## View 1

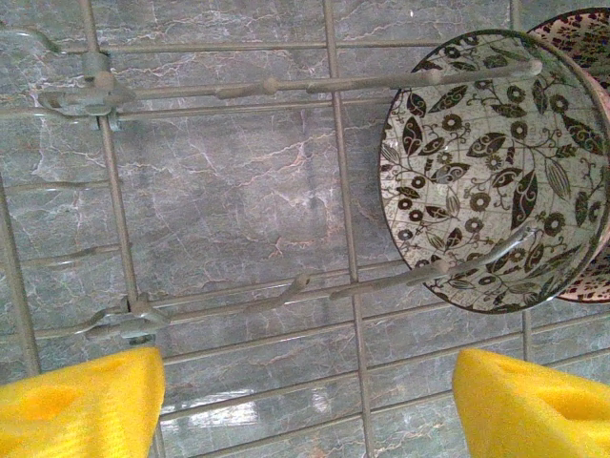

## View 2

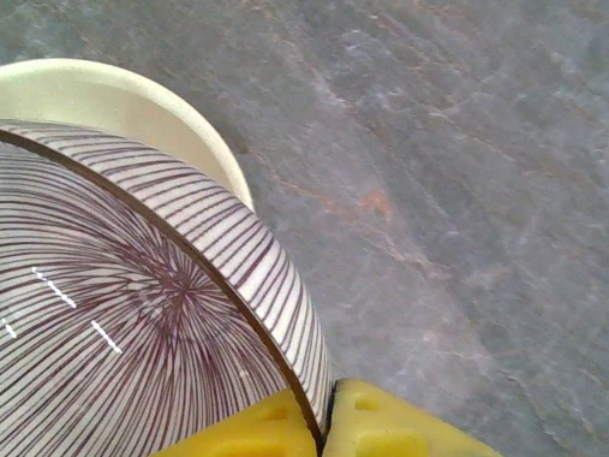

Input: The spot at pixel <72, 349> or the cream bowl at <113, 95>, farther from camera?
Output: The cream bowl at <113, 95>
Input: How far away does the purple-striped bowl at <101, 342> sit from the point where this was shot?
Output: Approx. 137 millimetres
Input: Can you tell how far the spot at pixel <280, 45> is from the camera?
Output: Approx. 218 millimetres
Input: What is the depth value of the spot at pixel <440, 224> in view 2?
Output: Approx. 246 millimetres
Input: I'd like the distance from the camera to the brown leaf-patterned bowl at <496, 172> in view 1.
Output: Approx. 198 millimetres
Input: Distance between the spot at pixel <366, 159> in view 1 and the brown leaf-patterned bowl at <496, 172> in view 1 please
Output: Approx. 73 millimetres
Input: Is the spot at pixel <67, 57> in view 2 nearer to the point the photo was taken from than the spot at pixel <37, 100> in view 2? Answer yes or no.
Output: No
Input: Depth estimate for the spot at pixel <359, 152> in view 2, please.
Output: Approx. 232 millimetres
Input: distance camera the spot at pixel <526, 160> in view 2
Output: Approx. 249 millimetres
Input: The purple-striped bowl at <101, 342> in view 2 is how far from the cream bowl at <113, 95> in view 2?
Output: Approx. 80 millimetres
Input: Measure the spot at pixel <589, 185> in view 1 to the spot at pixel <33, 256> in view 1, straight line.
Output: Approx. 266 millimetres
